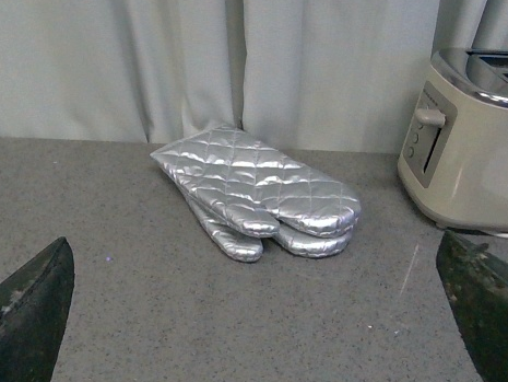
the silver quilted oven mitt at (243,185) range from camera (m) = 0.561
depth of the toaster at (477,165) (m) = 0.480
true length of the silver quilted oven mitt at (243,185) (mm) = 278
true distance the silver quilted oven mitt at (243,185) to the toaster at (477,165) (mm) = 269
